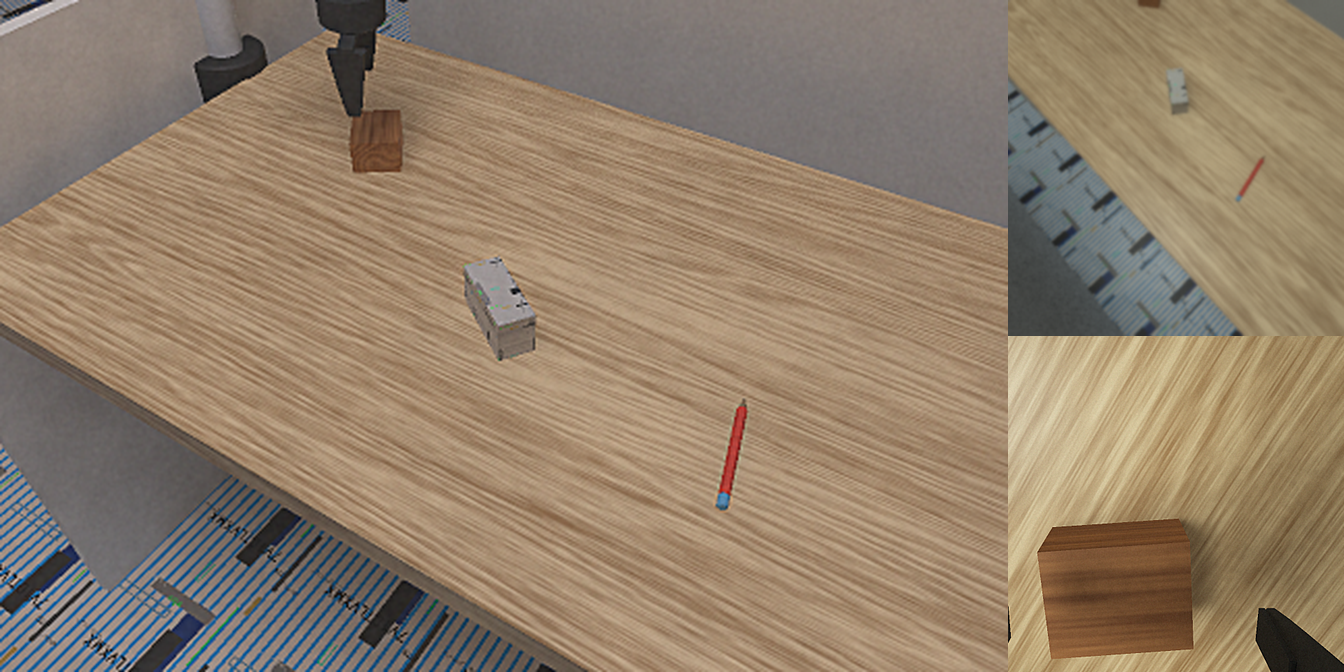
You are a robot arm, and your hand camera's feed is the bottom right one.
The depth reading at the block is 6.3 in.
